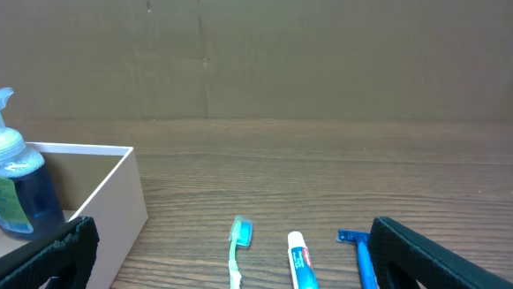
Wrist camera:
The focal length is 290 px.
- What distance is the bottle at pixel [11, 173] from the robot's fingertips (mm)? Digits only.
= 300
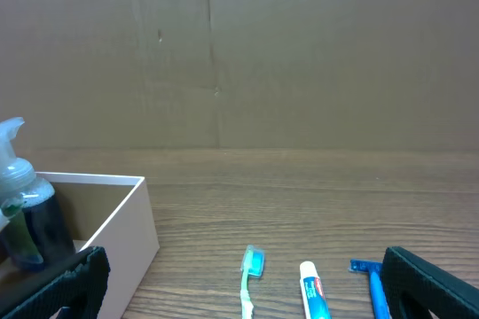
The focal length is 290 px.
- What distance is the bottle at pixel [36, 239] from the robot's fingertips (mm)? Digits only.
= 313
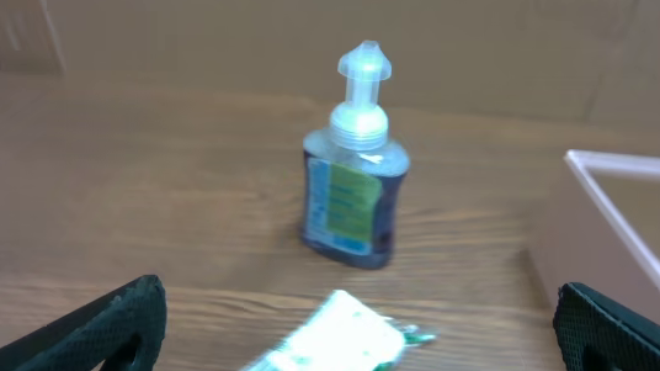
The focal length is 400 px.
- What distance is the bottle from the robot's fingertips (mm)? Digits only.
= 188
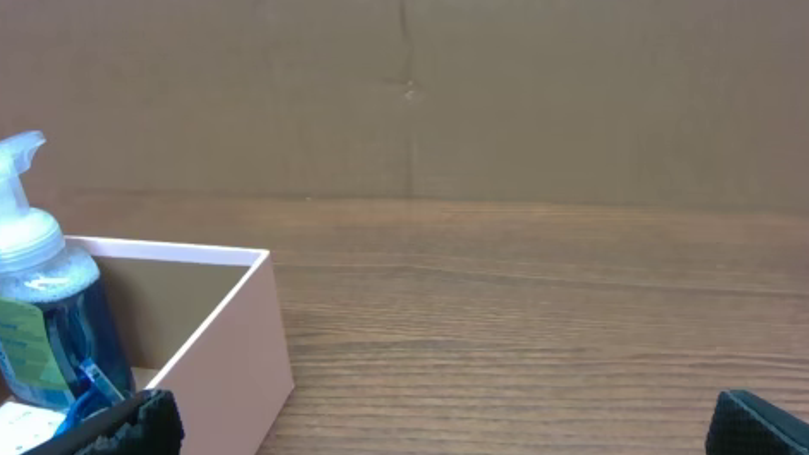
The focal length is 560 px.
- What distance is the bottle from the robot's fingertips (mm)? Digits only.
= 303
